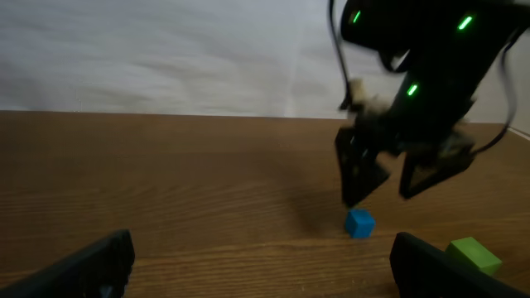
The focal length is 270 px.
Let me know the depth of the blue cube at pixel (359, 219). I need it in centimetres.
About 34.8 centimetres.
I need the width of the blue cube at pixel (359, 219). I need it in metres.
About 0.036 metres.
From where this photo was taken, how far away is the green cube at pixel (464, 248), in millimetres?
About 293 millimetres.
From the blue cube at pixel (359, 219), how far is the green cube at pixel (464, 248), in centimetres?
About 11.2 centimetres.
